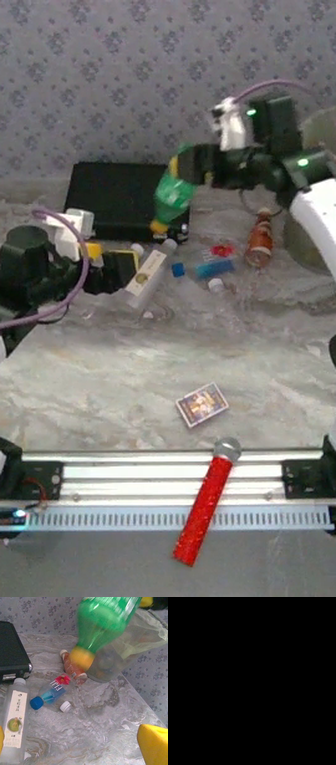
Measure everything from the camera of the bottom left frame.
the blue cap at [36, 703] offset from gripper (L/R) = 8.1 cm to the left
closest to fingertips between the orange-brown bottle at [73, 668] and the pale label at [17, 719] = the pale label
fingertips to the blue cap at [36, 703] along approach axis = 21.6 cm
